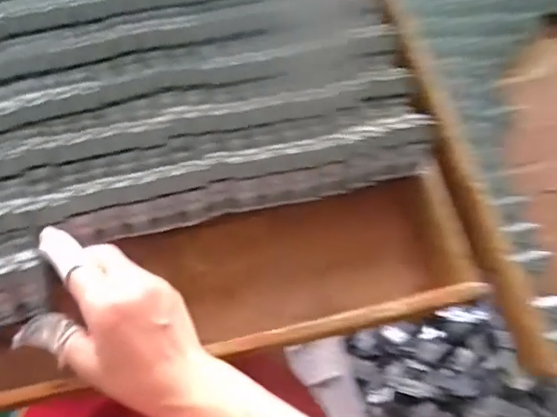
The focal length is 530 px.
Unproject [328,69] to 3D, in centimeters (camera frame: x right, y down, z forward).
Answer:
(3.6, -11.7, 49.7)

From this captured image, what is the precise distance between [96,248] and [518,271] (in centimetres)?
34.2

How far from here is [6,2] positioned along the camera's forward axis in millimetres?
479

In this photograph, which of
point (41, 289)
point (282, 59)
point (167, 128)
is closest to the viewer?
point (41, 289)

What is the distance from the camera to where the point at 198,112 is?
0.462 meters

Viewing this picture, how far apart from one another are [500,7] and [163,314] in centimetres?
49.2

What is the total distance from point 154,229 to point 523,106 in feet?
1.224

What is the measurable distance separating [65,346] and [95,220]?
11.2 centimetres

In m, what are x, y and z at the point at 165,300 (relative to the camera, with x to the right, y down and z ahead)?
(-0.076, 0.062, 0.343)

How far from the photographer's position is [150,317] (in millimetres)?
318

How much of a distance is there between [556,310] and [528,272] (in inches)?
1.42

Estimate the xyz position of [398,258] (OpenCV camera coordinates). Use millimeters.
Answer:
(101, 48, 508)

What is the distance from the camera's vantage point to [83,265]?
0.333 meters

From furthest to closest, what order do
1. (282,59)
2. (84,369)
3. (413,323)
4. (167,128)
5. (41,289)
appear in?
(413,323) > (282,59) > (167,128) > (41,289) > (84,369)

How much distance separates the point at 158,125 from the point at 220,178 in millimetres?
68

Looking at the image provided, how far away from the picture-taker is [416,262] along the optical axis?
0.505 metres

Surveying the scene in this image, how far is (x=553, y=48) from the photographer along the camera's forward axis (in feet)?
1.981

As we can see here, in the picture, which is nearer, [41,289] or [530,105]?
[41,289]

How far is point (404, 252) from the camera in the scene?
511 millimetres

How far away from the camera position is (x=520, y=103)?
58.0 cm

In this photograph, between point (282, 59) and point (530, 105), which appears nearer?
point (282, 59)

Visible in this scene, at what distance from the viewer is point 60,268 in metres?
0.332

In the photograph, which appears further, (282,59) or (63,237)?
(282,59)
